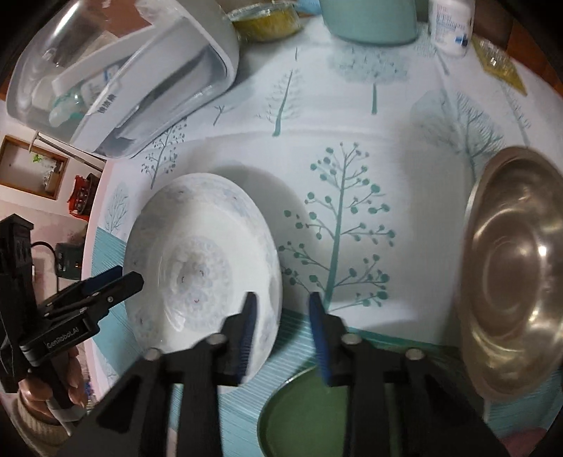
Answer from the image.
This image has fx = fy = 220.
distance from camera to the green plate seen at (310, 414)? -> 12.1 centimeters
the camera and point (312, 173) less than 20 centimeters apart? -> Yes
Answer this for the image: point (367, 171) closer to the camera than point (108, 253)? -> Yes
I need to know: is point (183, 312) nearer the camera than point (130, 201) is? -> Yes
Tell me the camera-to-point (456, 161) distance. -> 11.2 centimeters
